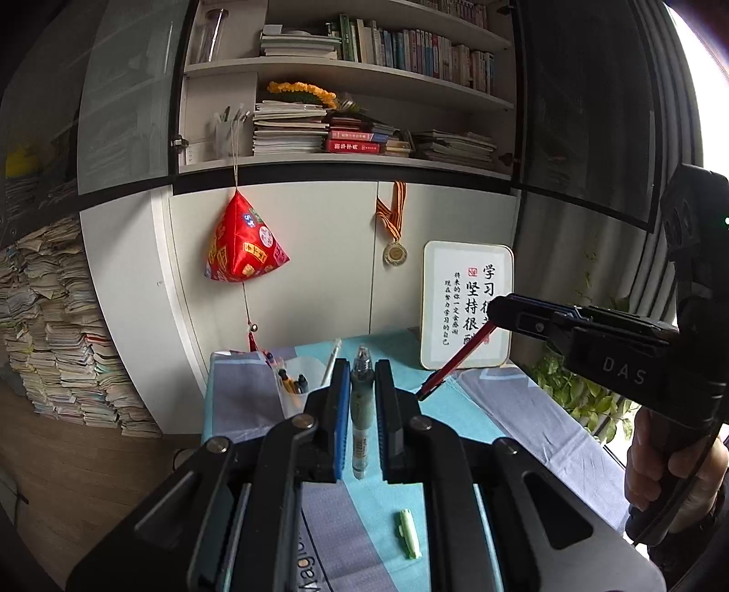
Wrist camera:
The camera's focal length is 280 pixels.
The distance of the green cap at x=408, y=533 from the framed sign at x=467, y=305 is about 39.4 centimeters.
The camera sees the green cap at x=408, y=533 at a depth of 22.4 centimeters.
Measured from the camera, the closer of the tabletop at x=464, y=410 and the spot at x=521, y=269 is the tabletop at x=464, y=410.
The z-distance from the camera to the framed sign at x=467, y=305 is 49.9 centimeters.
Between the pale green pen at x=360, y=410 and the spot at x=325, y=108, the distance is 77.5 centimeters.
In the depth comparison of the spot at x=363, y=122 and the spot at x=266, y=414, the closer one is the spot at x=266, y=414.
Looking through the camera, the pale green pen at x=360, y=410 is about 11.5 centimeters away.
